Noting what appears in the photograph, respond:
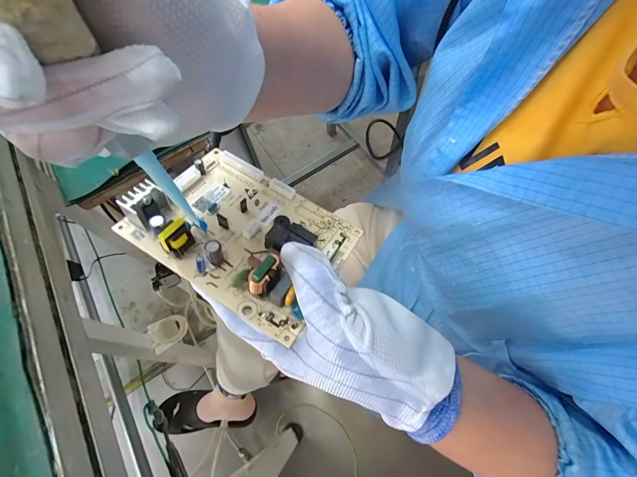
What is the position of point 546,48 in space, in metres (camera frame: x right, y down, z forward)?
(0.122, -0.102, 0.163)

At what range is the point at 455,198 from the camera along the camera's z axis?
206 mm

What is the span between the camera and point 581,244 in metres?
0.16

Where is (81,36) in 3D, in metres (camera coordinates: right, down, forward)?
(-0.068, -0.058, 0.088)

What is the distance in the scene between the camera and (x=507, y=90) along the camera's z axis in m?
0.18

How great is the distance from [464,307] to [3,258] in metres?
0.39

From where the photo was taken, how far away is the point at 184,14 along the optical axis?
0.11m

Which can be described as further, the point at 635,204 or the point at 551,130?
the point at 551,130

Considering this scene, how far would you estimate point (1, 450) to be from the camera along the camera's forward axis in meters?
0.21

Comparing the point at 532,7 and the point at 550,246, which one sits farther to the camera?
the point at 550,246

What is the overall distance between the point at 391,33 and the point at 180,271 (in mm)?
229

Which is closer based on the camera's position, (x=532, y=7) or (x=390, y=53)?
(x=532, y=7)

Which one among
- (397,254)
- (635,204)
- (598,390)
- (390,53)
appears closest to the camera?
(635,204)

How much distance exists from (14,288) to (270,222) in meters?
0.23

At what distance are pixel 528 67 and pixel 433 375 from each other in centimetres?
18.0

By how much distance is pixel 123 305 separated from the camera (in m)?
1.03

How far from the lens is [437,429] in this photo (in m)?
0.17

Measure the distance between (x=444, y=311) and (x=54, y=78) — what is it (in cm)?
26.6

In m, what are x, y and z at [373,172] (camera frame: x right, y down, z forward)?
(0.214, -0.256, 1.193)

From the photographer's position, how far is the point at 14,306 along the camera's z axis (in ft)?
0.81

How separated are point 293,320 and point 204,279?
2.43 inches

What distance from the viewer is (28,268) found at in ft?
0.89

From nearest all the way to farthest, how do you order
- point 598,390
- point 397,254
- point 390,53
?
point 598,390 → point 390,53 → point 397,254
